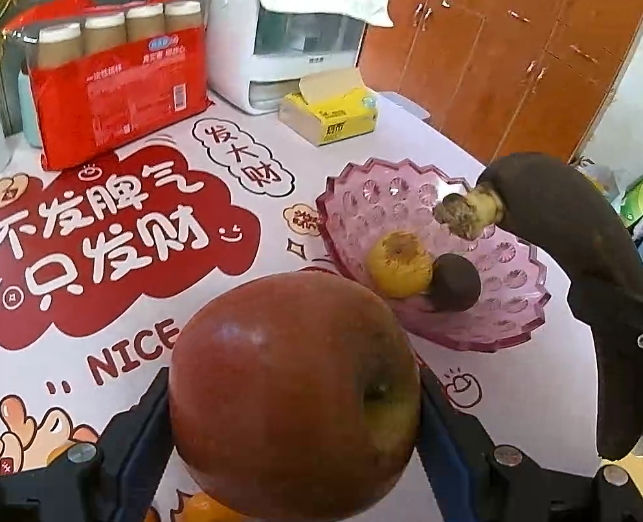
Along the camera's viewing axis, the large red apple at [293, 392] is 7.3 centimeters out.
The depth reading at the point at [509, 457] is 7.1 centimeters.
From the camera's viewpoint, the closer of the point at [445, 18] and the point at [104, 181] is the point at [104, 181].
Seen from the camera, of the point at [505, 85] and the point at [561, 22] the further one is the point at [505, 85].
